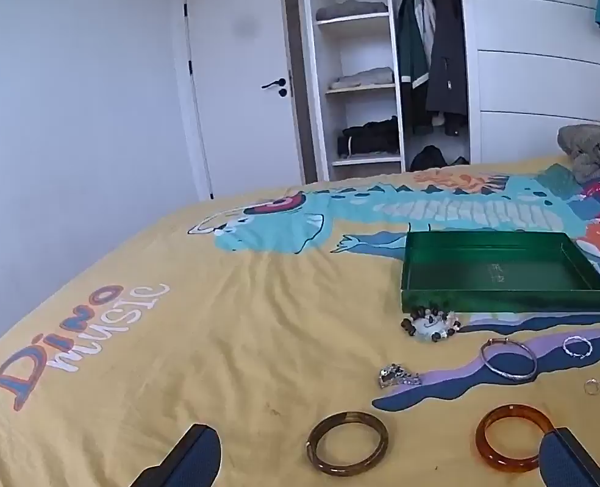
When point (400,192) and point (96,336) are compared by camera distance, the farther is point (400,192).
Along the camera's viewing axis, point (165,113) is 2439 millimeters out.
From the lens, point (235,153) is about 2517 millimeters away.
From where the picture was taken, point (403,416) is about 322 millimeters away.
